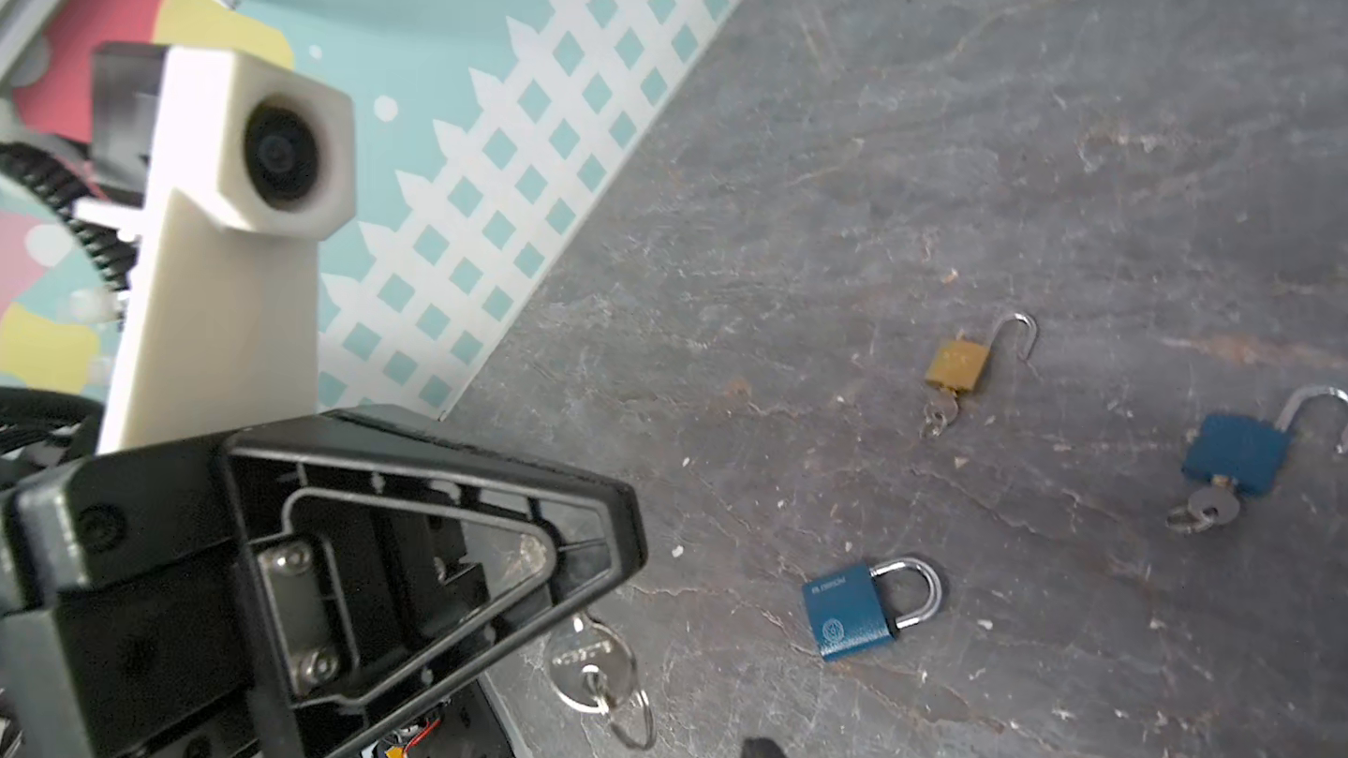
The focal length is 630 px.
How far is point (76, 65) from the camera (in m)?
0.48
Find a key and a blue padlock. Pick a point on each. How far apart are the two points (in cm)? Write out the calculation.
Key: at (598, 676), depth ≈ 39.2 cm
Blue padlock: at (847, 613), depth ≈ 30.4 cm
Difference in the image plane ≈ 13.7 cm
Depth difference = 39.2 − 30.4 = 8.8 cm
Straight-line distance = √(difference in the image plane² + depth difference²) = √(13.7² + 8.8²) = 16.3 cm
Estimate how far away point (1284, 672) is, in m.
0.22
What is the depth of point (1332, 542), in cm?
22.6
